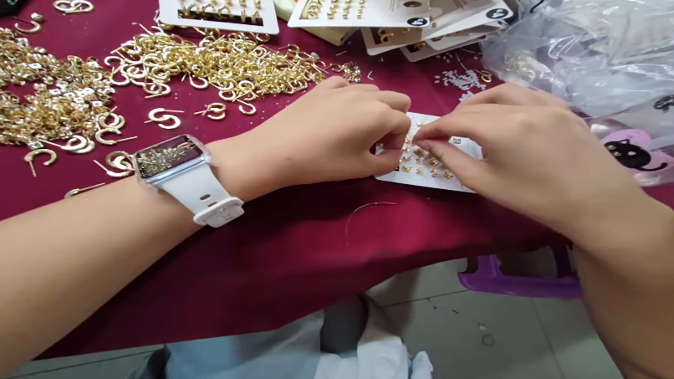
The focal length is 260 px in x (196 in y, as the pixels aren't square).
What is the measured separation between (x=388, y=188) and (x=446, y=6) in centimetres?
20.5

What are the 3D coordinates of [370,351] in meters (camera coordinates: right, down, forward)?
(0.031, 0.209, 0.277)

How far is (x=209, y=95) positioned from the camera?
0.552 feet

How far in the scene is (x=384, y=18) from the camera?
194 mm

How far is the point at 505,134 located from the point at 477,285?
1.110m

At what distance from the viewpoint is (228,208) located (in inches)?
4.26

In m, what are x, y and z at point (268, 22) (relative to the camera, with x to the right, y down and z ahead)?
(-0.054, -0.175, 0.193)

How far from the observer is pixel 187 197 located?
0.098 m

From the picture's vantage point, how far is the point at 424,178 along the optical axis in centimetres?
19.6

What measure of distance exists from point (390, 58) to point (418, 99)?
0.057 m

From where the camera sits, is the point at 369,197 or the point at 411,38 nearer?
the point at 369,197

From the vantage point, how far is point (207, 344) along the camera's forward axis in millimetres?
214

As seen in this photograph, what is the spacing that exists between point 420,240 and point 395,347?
7.79 inches

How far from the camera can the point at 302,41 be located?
0.213 meters

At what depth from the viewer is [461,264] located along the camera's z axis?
110.1 cm

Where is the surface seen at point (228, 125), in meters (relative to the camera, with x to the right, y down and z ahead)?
(-0.073, -0.057, 0.167)

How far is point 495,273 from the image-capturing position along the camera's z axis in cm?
93.8

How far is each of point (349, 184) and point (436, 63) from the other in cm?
20.7

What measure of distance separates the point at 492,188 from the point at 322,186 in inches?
3.76
